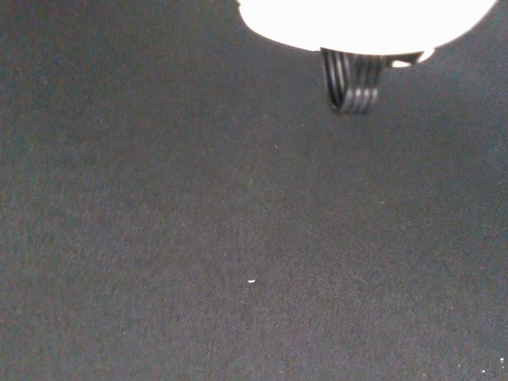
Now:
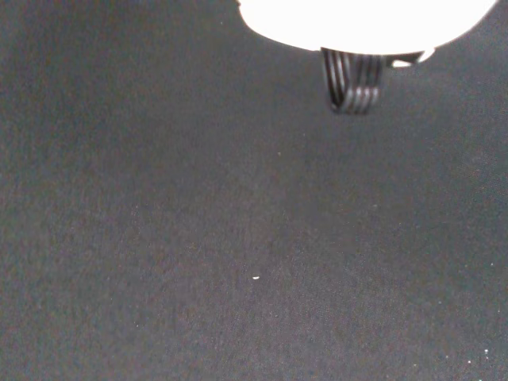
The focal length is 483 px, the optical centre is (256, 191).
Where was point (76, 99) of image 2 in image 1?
[53, 87]
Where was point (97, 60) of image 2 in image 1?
[75, 44]
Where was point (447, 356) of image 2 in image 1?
[459, 365]
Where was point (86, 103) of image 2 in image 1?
[64, 92]
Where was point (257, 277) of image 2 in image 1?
[253, 280]
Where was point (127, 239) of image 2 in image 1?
[111, 239]
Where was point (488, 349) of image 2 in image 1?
[504, 358]
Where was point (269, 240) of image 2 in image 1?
[265, 240]
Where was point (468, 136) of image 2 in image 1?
[485, 125]
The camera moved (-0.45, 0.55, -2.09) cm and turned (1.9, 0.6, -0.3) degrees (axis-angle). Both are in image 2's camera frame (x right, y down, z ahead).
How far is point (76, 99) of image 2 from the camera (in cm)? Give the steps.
Match in image 1: (53, 87)
Lens distortion: small
Without the rotation = (53, 87) rotated by (-1.9, -0.6, 0.3) degrees = (49, 102)
Shift in x = 49 - 76 = -27 px
Pixels from centre = 49 - 256 = -207 px
Depth = (focal length × move right - pixels from centre × move ahead) / shift = (483 × (-0.45) - (-207) × (-2.09)) / (-27) = (-217.35 - 432.63) / (-27) = -649.98 / (-27) = 24.1 cm
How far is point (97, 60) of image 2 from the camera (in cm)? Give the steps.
Match in image 1: (75, 44)
Lens distortion: small
Without the rotation = (75, 44) rotated by (-1.9, -0.6, 0.3) degrees = (72, 60)
Shift in x = 72 - 97 = -25 px
Pixels from centre = 72 - 256 = -184 px
Depth = (focal length × move right - pixels from centre × move ahead) / shift = (483 × (-0.45) - (-184) × (-2.09)) / (-25) = (-217.35 - 384.56) / (-25) = -601.91 / (-25) = 24.1 cm
